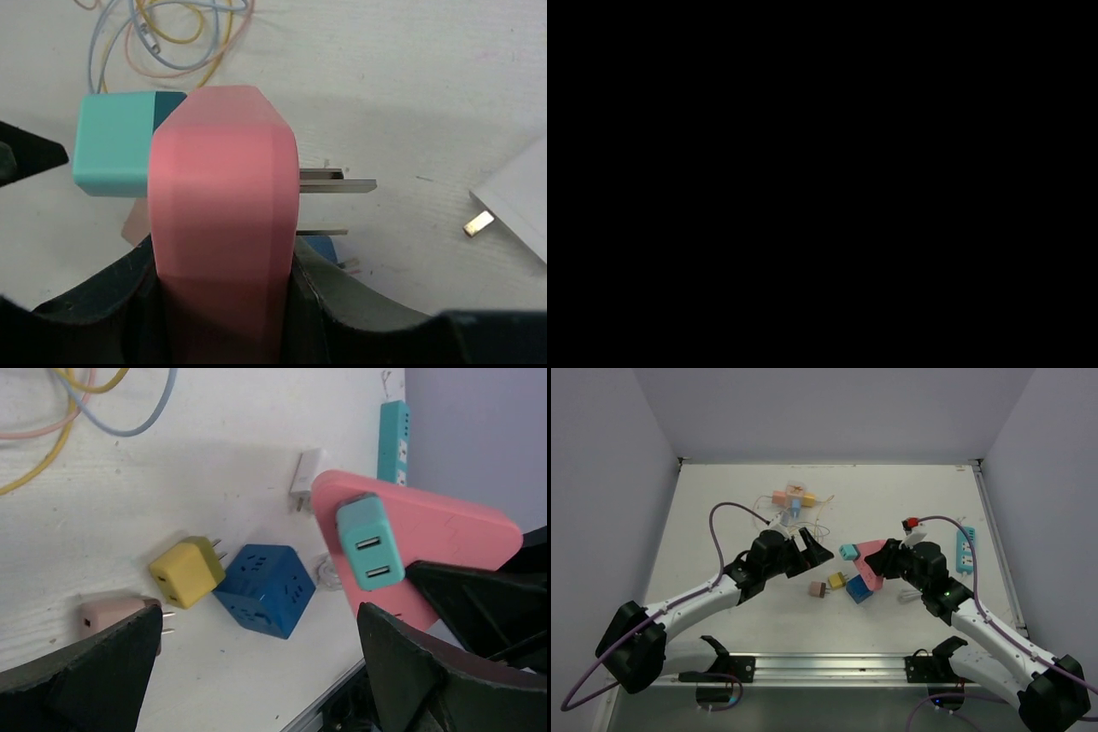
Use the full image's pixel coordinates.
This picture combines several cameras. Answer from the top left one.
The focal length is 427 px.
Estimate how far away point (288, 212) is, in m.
0.09
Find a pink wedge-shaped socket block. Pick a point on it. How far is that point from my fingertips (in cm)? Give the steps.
Where the fingertips would meet: at (225, 227), depth ≈ 14.9 cm
Pink wedge-shaped socket block: at (220, 234), depth ≈ 8.7 cm
Forward = object depth - fingertip depth = 8.7 - 14.9 = -6.2 cm
Right of the fingertips ≈ 0.0 cm
Down from the fingertips ≈ -0.6 cm
Total distance = √(forward² + right² + down²) = √((-6.2)² + 0.0² + (-0.6)²) = 6.2 cm
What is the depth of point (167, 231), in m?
0.09
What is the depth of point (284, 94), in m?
0.32
